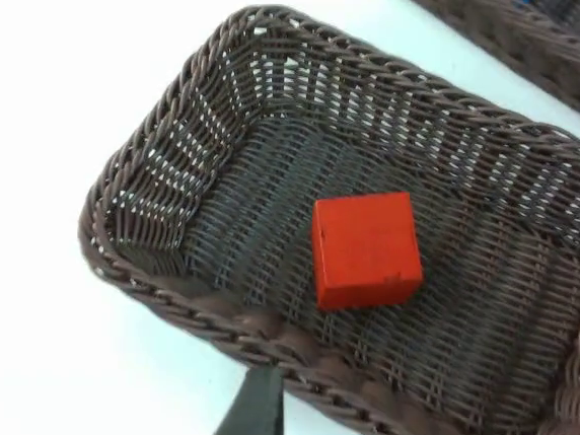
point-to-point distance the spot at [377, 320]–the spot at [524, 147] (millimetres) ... 123
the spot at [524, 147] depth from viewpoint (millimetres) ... 338
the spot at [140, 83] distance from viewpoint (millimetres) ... 426
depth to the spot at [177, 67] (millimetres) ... 431
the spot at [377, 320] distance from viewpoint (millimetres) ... 347
